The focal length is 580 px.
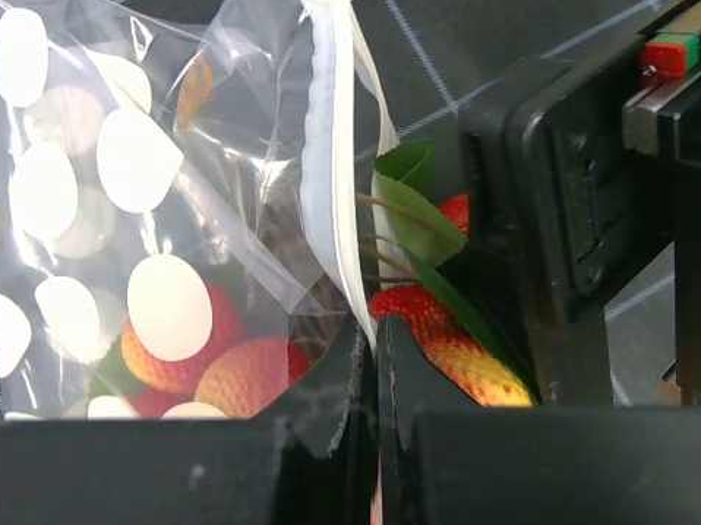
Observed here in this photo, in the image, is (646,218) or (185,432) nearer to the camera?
(185,432)

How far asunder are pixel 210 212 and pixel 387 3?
0.120m

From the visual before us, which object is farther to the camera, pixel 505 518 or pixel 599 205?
pixel 599 205

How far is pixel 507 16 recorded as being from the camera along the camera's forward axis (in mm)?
241

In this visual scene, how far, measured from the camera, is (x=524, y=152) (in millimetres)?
92

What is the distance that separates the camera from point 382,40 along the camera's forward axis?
0.240 m

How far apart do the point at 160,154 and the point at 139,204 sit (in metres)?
0.019

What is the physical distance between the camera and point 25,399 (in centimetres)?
21.8

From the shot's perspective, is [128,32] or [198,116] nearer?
[198,116]

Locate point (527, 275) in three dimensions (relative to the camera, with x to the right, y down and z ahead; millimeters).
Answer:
(35, 3, 111)

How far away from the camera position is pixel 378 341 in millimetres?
119

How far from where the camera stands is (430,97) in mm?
238

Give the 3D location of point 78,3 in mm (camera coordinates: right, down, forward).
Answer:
(-109, -104, 236)

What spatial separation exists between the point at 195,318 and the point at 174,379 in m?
0.021

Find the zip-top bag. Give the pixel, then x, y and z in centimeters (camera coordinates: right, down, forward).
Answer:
(110, 196), at (-8.5, -2.3, 20.9)

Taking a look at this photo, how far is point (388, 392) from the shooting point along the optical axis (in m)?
0.091

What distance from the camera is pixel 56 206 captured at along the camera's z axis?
0.215 meters

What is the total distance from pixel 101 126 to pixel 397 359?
0.512 feet
